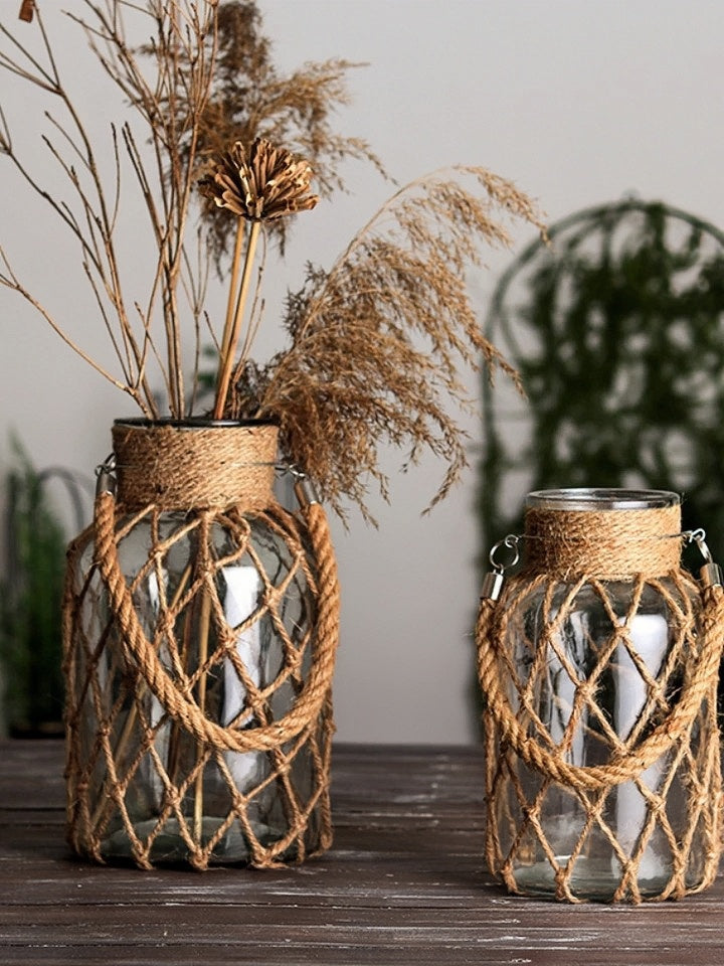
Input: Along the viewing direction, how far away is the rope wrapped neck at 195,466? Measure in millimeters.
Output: 1156
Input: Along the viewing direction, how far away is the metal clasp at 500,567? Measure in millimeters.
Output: 1141
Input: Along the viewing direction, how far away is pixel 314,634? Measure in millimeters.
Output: 1168
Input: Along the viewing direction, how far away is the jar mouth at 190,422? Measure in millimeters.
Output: 1158
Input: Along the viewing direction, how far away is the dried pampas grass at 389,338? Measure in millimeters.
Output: 1196
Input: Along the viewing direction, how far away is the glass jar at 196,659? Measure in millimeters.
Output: 1150
